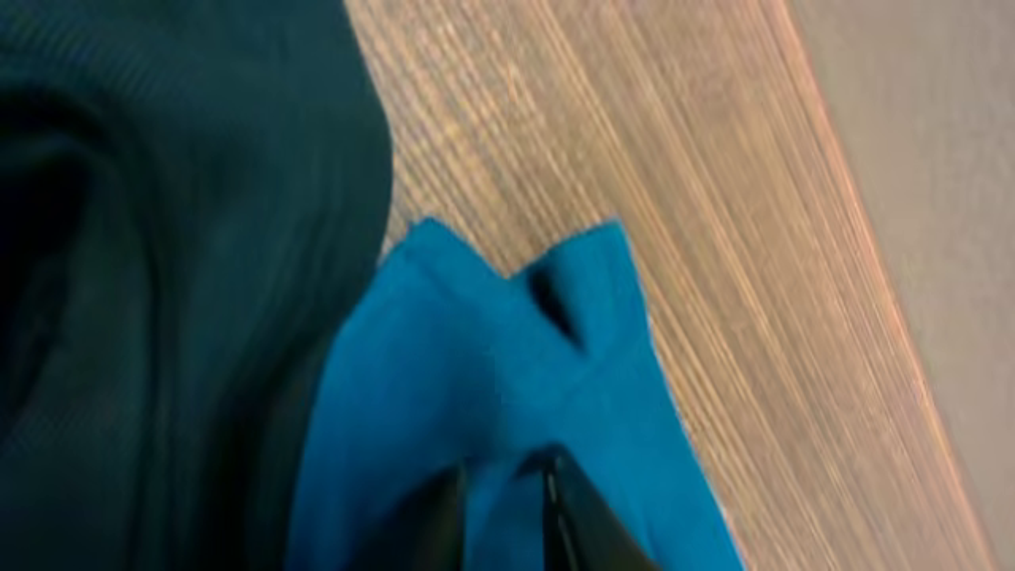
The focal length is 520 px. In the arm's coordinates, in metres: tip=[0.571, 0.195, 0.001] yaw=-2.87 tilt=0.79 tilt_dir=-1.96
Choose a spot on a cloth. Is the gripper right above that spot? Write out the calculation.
Cloth: at (487, 367)
Going straight down, the gripper lands at: (470, 456)
Offset right in the image ≈ 0.003 m
Offset up in the image ≈ 0.018 m
Image right, in the arm's axes = (cos(yaw), sin(yaw)) = (cos(-2.87), sin(-2.87)) = (-0.963, -0.268)
Image up, in the arm's axes = (-sin(yaw), cos(yaw)) = (0.268, -0.963)
Move = offset right × image right + offset up × image up = 0.003 × (-0.963, -0.268) + 0.018 × (0.268, -0.963) = (0.002, -0.018) m
New position = tip + move = (0.571, 0.195) + (0.002, -0.018) = (0.573, 0.177) m
Distance to move = √(0.002² + (-0.018)²) = 0.018 m
Lined up (within 0.02 m)? 0.018 < 0.02, so yes
